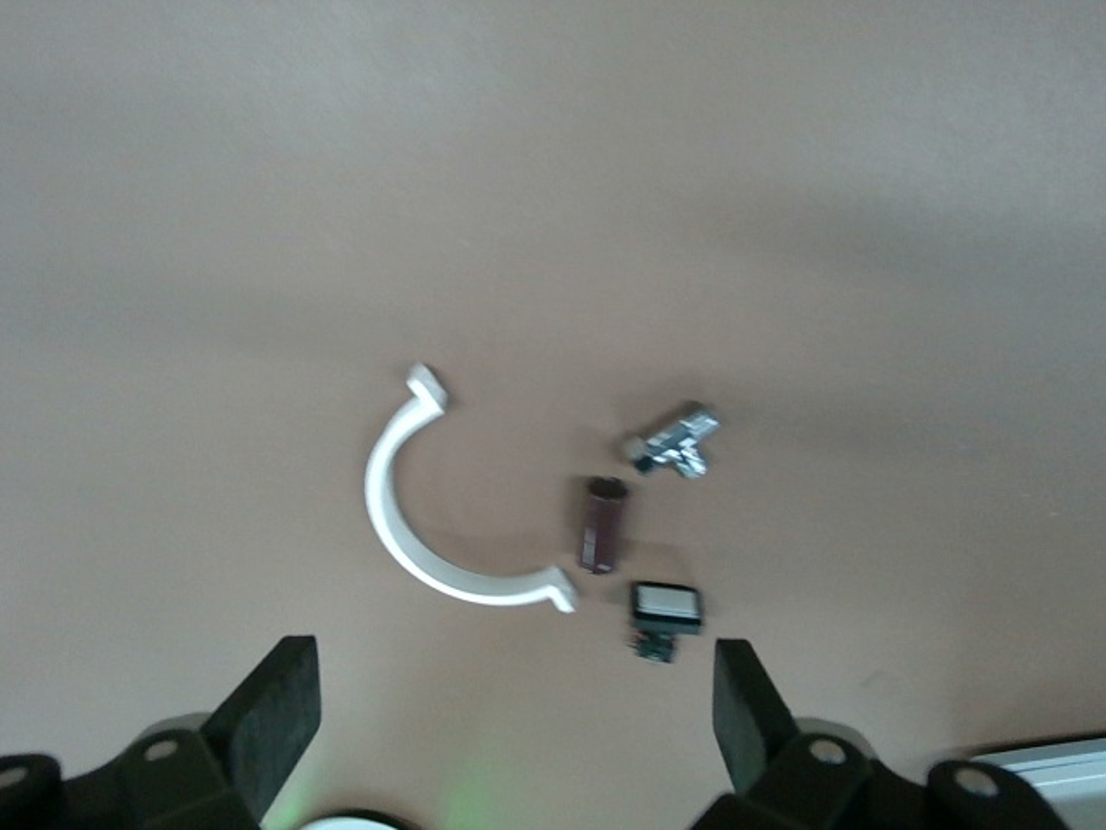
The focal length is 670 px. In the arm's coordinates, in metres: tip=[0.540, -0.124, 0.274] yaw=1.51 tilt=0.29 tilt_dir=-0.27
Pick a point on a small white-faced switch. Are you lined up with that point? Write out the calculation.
Small white-faced switch: at (664, 616)
Where the gripper would land: (567, 359)
Error right in the picture: about 0.065 m
Error up in the picture: about -0.179 m
Picture right, in the arm's axes = (cos(yaw), sin(yaw)) = (cos(1.51), sin(1.51)) = (0.061, 0.998)
Picture up, in the arm's axes = (-sin(yaw), cos(yaw)) = (-0.998, 0.061)
Move = error right * picture right + error up * picture up = 0.065 * (0.061, 0.998) + (-0.179) * (-0.998, 0.061) = (0.183, 0.054) m
Goal = tip + move = (0.540, -0.124) + (0.183, 0.054) = (0.723, -0.070) m
Distance to move = sqrt(0.183^2 + 0.054^2) = 0.191 m
Lined up (within 0.02 m)? 0.191 >= 0.02, so no
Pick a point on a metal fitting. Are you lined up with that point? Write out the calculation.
Metal fitting: at (680, 440)
Where the gripper would land: (567, 359)
Error right in the picture: about 0.071 m
Error up in the picture: about -0.049 m
Picture right, in the arm's axes = (cos(yaw), sin(yaw)) = (cos(1.51), sin(1.51)) = (0.061, 0.998)
Picture up, in the arm's axes = (-sin(yaw), cos(yaw)) = (-0.998, 0.061)
Move = error right * picture right + error up * picture up = 0.071 * (0.061, 0.998) + (-0.049) * (-0.998, 0.061) = (0.053, 0.068) m
Goal = tip + move = (0.540, -0.124) + (0.053, 0.068) = (0.593, -0.056) m
Distance to move = sqrt(0.053^2 + 0.068^2) = 0.086 m
Lined up (within 0.02 m)? 0.086 >= 0.02, so no
